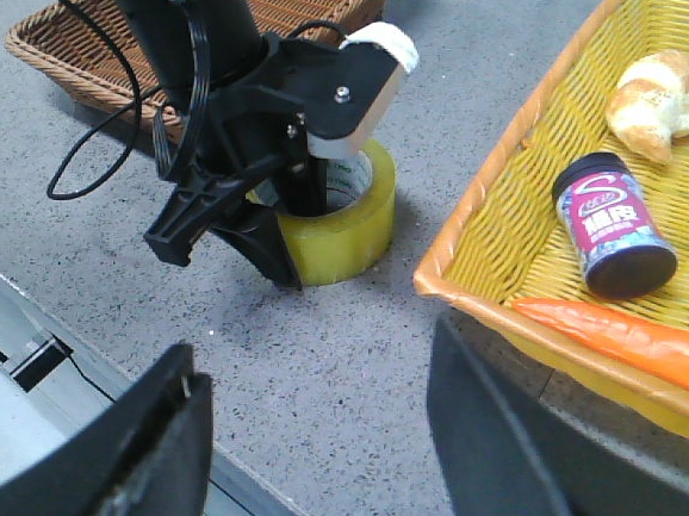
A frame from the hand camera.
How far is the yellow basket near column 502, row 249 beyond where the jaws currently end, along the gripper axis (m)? 0.221 m.
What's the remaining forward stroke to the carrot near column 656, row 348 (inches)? 6.1 in.
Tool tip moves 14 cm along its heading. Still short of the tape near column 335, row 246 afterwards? Yes.
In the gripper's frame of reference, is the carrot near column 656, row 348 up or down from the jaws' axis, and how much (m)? 0.090 m down.
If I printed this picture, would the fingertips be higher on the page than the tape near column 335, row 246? No.
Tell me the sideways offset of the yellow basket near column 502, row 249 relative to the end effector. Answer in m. 0.112 m to the right.
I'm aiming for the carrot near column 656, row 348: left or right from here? Right.
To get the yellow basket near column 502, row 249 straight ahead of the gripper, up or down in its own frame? Down.
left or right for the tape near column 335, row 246 Right.
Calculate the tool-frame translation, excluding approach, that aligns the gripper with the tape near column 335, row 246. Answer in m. 0.014 m to the right and 0.067 m down.
